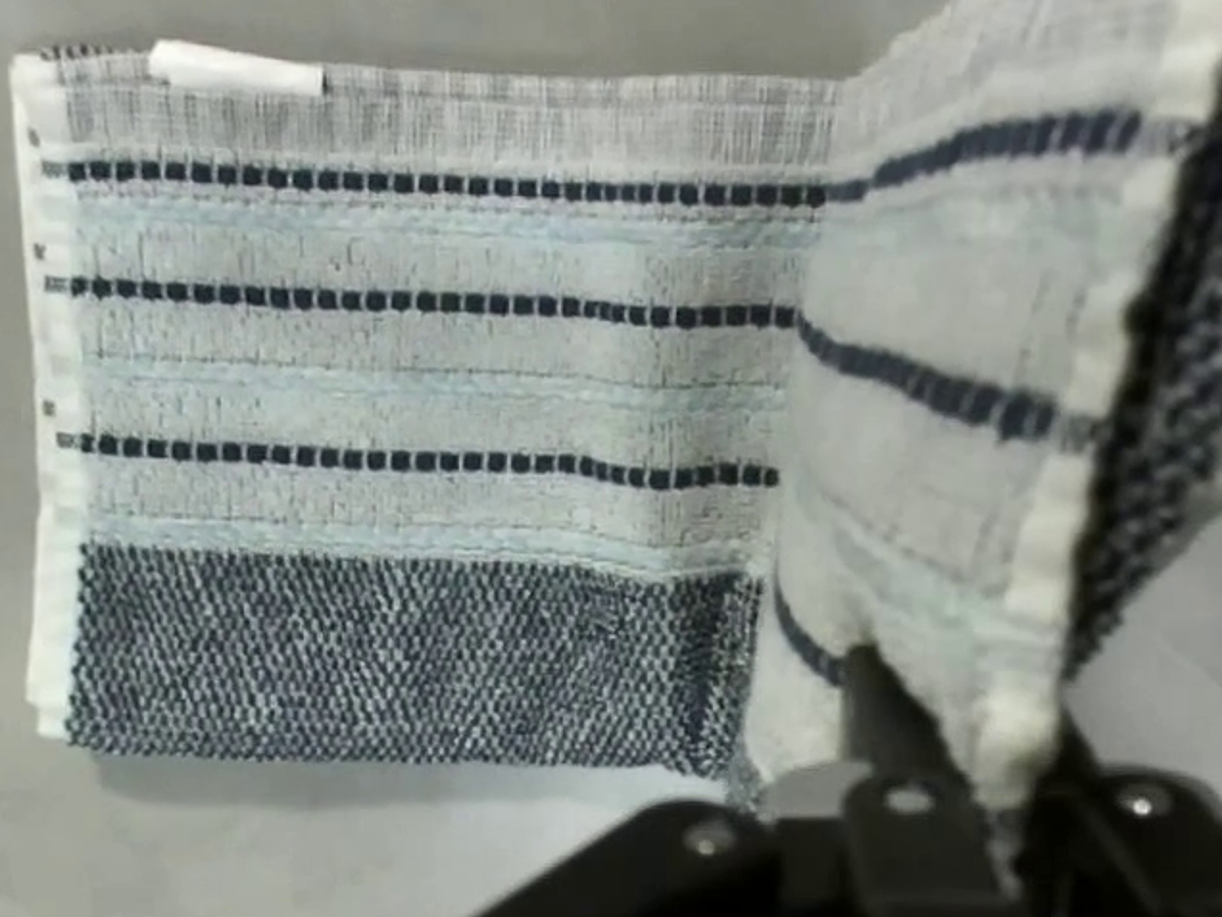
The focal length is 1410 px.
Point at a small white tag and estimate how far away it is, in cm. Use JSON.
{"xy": [198, 66], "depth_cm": 33.6}
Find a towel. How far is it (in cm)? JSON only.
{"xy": [598, 393], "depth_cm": 35.3}
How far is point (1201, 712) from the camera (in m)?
0.404
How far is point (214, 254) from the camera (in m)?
0.343
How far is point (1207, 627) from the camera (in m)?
0.395
